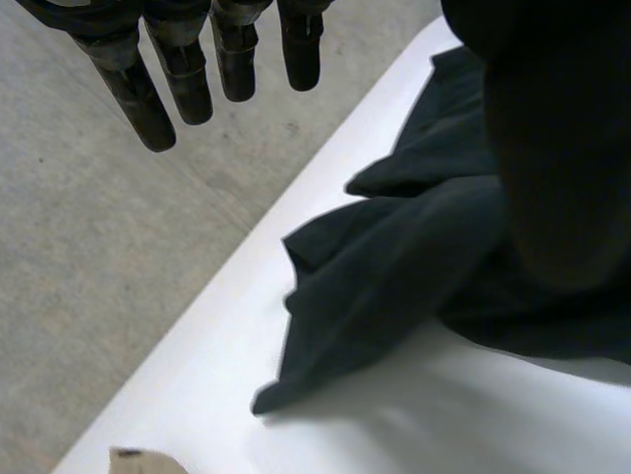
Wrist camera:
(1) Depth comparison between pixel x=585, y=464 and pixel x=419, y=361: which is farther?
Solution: Pixel x=419, y=361.
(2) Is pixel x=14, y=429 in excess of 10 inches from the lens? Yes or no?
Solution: Yes.
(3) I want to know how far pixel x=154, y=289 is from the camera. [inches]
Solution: 24.8 inches.
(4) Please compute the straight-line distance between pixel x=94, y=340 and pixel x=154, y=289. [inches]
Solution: 4.4 inches.
